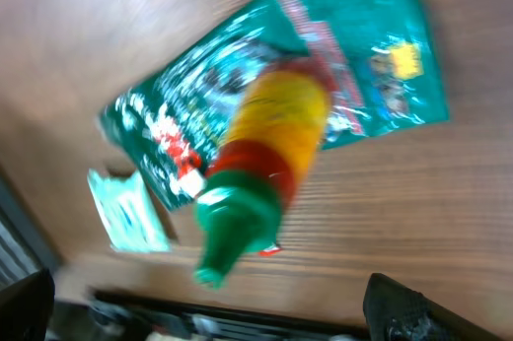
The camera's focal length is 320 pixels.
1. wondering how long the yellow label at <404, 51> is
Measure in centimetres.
I'd put the yellow label at <404, 51> at 2.3 cm.
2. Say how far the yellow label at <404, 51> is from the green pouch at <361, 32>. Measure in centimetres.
Close to 3.0 cm.
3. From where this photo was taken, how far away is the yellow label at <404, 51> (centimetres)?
Approximately 20.2 cm.
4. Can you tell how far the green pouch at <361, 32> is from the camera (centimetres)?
Approximately 20.3 cm.
